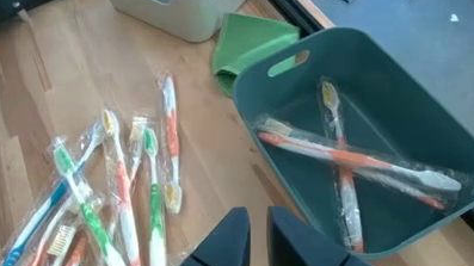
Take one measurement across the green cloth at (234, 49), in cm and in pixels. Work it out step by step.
Real size ≈ 9.6 cm
Edge pixels: (211, 69), (271, 20)
Size in the image = √((271 − 211)² + (69 − 20)²) = 77 px
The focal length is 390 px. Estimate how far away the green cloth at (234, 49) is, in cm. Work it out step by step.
Distance from the camera = focal length × real size ÷ size in the image = 390 × 9.6 ÷ 77 = 48.6 cm
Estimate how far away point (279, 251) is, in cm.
8.7
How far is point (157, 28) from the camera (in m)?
0.52
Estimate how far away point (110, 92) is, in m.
0.47
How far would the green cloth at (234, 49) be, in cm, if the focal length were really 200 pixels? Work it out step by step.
Distance from the camera = focal length × real size ÷ size in the image = 200 × 9.6 ÷ 77 = 24.9 cm
